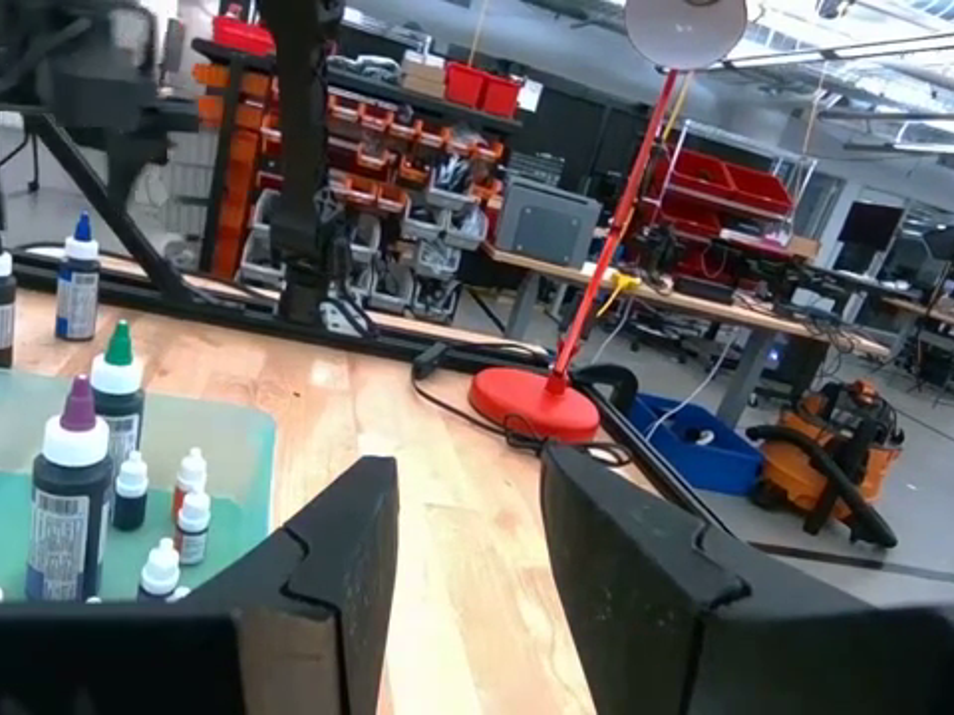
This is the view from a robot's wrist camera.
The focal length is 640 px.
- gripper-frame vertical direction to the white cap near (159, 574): down
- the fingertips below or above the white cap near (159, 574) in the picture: above
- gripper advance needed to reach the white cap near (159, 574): 160 mm
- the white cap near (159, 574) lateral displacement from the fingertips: 133 mm left
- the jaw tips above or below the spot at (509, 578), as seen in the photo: above
